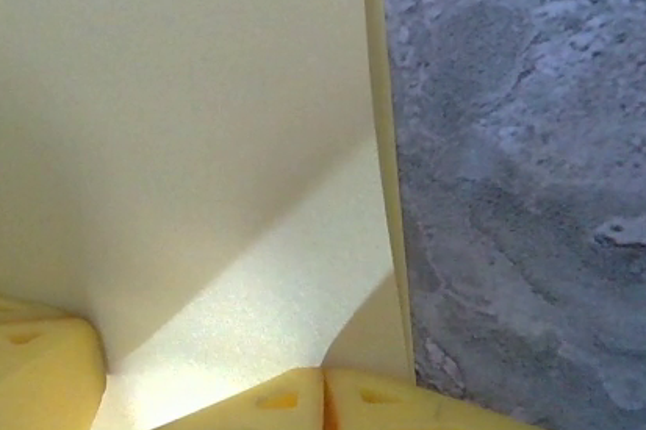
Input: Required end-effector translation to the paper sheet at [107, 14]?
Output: Left 32 millimeters / up 54 millimeters / forward 16 millimeters
